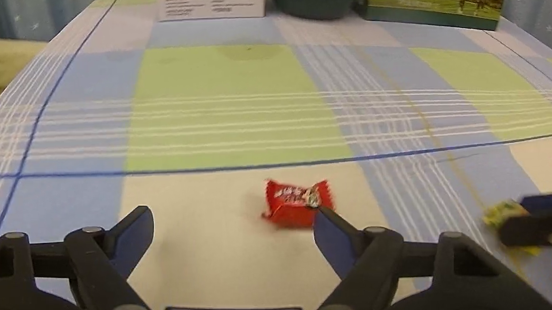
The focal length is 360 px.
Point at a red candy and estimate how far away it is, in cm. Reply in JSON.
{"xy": [291, 206], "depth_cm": 17.3}
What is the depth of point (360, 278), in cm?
7.2
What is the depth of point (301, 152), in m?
0.23
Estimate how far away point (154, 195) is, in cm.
19.6
